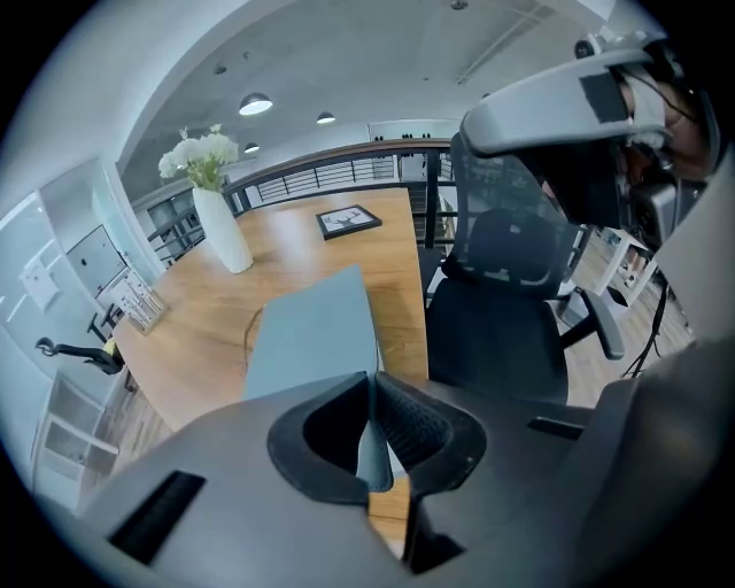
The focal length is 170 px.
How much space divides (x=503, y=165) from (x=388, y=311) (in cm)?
63.4

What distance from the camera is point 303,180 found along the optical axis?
5484mm

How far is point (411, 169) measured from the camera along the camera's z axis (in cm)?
500.3

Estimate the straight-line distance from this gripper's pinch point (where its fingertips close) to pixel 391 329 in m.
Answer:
0.10

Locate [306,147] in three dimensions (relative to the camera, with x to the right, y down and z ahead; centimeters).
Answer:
(-206.3, -479.2, 461.2)

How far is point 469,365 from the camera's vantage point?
42.4 cm

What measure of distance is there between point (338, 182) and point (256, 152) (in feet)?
10.38

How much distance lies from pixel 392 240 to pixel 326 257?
0.15m

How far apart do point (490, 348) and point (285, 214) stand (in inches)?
36.51

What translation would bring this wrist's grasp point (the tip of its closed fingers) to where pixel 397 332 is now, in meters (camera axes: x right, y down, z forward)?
(0.027, -0.005, 0.091)

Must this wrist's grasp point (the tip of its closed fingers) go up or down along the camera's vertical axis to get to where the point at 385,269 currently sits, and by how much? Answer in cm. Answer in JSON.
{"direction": "up", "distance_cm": 9.2}

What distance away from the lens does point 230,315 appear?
0.833ft

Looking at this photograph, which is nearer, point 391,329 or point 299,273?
point 391,329

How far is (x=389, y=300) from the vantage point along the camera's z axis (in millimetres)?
240

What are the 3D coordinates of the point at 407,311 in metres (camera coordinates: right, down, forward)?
(0.050, 0.026, 0.221)

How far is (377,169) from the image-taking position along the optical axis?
17.074 ft

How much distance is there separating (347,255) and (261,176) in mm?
1099

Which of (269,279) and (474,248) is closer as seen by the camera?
(269,279)

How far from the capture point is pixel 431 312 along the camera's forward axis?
1.969 feet

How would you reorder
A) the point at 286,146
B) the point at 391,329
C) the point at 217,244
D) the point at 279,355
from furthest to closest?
the point at 286,146 > the point at 217,244 > the point at 391,329 > the point at 279,355

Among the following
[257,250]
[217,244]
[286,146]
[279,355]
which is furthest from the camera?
[286,146]

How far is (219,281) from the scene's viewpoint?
34.1 centimetres

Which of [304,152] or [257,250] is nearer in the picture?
[257,250]

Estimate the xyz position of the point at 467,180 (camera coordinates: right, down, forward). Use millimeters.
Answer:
(350, -389, 500)

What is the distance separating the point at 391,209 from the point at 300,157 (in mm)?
763

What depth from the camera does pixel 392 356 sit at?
0.18 meters

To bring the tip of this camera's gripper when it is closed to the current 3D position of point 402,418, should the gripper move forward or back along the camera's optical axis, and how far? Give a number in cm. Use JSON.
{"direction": "back", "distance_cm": 3.0}
